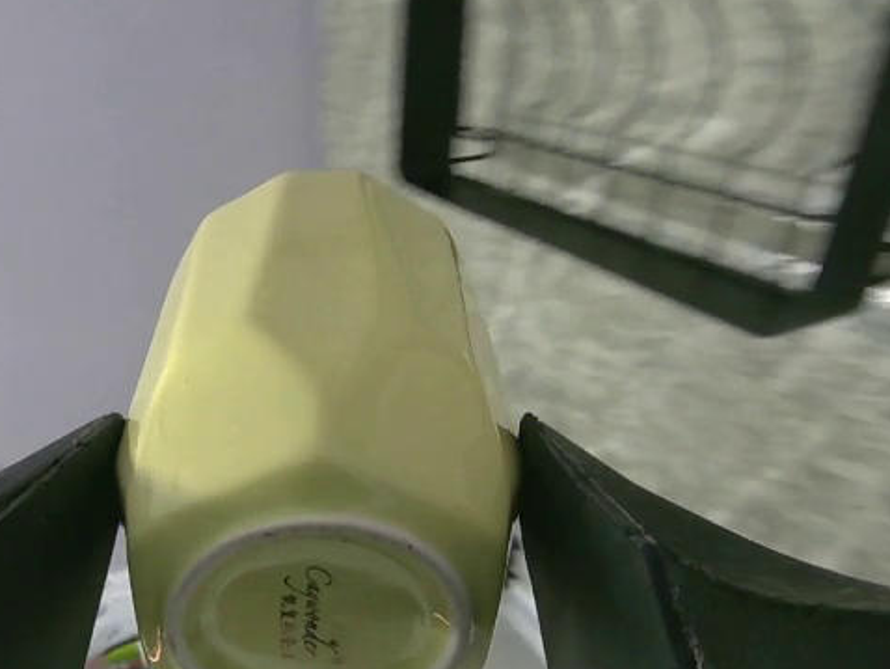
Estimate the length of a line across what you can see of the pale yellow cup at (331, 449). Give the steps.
Physical size ≈ 6.6 cm
Edge pixels: (119, 471), (505, 431)
Size in the image = √((505 − 119)² + (471 − 431)²) = 388 px
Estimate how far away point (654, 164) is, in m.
0.381
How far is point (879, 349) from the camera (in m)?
0.298
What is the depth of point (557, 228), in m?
0.391
